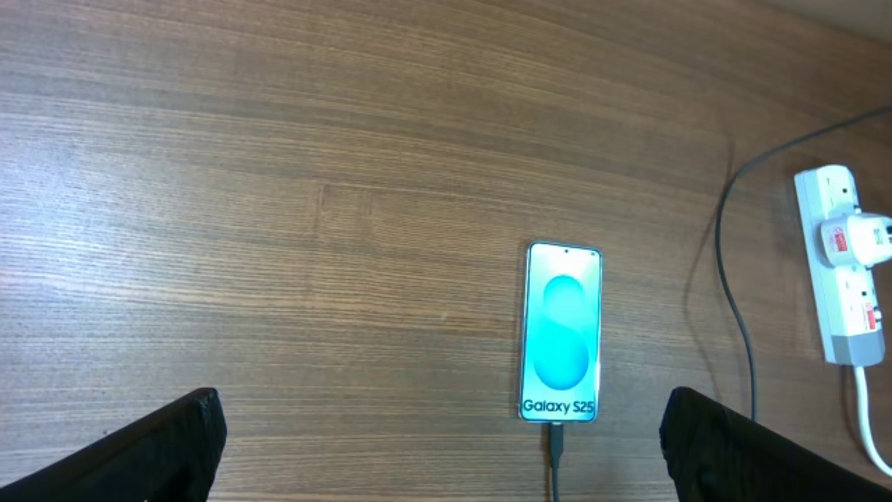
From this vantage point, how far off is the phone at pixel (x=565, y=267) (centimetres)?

around 38.4cm

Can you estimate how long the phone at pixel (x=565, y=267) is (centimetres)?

around 14.6cm

